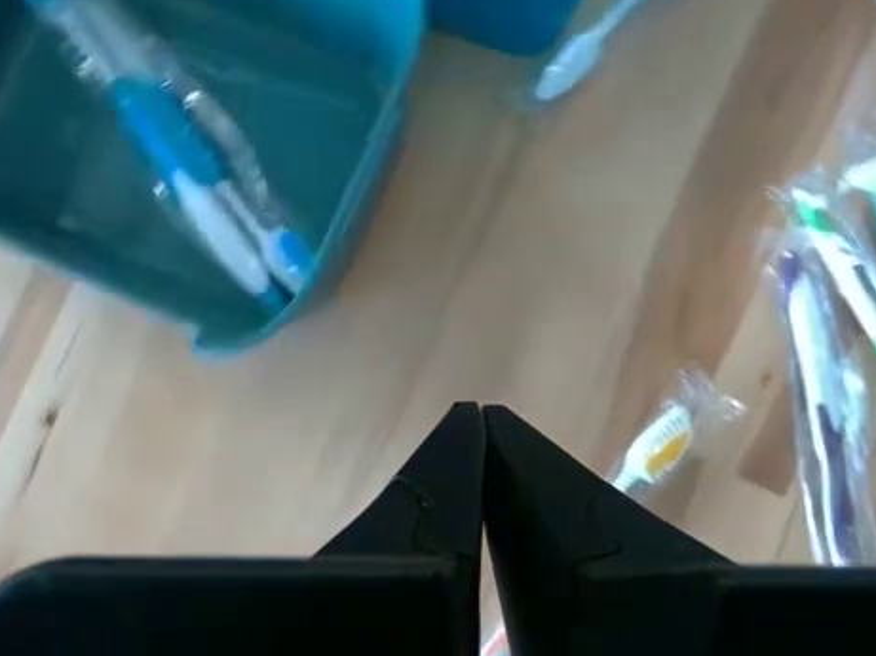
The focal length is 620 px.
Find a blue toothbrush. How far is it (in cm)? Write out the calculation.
Position in the image: (185, 162)
Edge pixels: (145, 153), (191, 119)
Size in pixels = sqrt((191 - 145)**2 + (153 - 119)**2) = 57 px
Actual size ~ 2.4 cm
Distance from the camera = focal length * actual size / size in pixels = 620 * 2.4 / 57 = 26.1 cm
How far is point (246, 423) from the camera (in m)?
0.263
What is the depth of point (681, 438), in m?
0.245
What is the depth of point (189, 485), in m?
0.263
